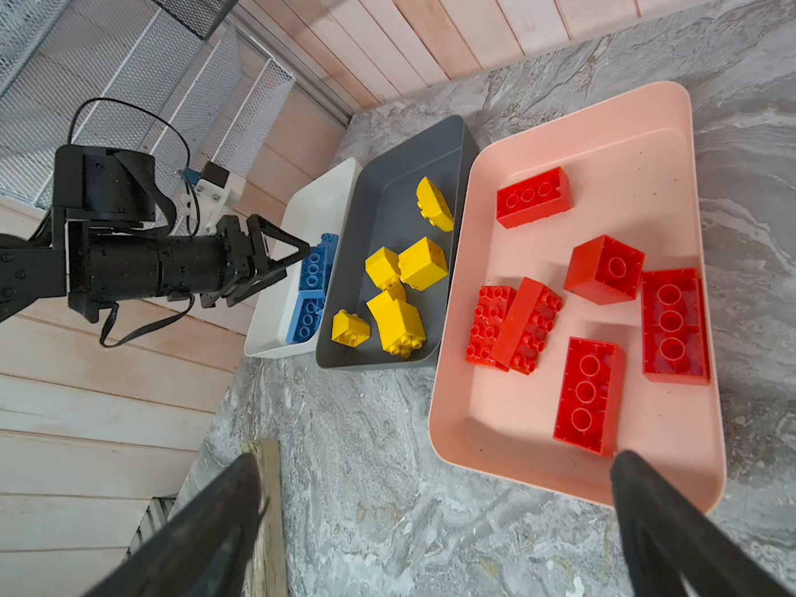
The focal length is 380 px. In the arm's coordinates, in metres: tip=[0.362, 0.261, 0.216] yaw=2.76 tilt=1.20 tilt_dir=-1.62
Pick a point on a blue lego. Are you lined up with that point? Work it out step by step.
Blue lego: pixel (311, 298)
Where the gripper would land if lowered straight down: (649, 510)
Error right in the picture ~ -0.336 m
Error up in the picture ~ 0.235 m
Picture right, in the arm's axes = (cos(yaw), sin(yaw)) = (cos(2.76), sin(2.76)) = (-0.928, 0.372)
Picture up, in the arm's axes = (-sin(yaw), cos(yaw)) = (-0.372, -0.928)
Move = error right * picture right + error up * picture up = -0.336 * (-0.928, 0.372) + 0.235 * (-0.372, -0.928) = (0.224, -0.343) m
Target = tip + move = (0.362, 0.261) + (0.224, -0.343) = (0.586, -0.082) m
Length of the move = sqrt(0.224**2 + (-0.343)**2) = 0.410 m
Lined up (within 0.02 m)? 0.410 >= 0.02, so no
